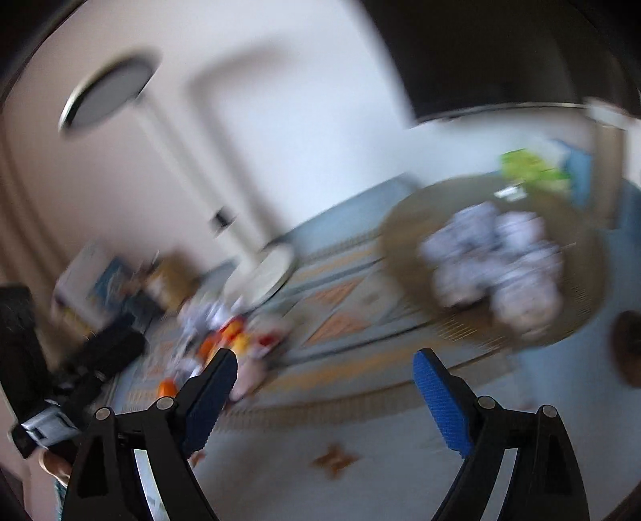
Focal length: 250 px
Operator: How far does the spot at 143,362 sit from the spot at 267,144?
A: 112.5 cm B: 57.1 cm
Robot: B
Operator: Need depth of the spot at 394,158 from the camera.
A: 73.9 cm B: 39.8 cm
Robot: B
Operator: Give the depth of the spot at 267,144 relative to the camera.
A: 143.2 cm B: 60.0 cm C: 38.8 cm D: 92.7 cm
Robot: C
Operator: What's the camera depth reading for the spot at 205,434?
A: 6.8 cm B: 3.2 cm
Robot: A
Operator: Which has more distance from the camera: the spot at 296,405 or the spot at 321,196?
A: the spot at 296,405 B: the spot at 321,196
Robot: B
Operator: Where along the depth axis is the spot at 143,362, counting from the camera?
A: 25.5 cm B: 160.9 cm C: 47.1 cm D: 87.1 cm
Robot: C
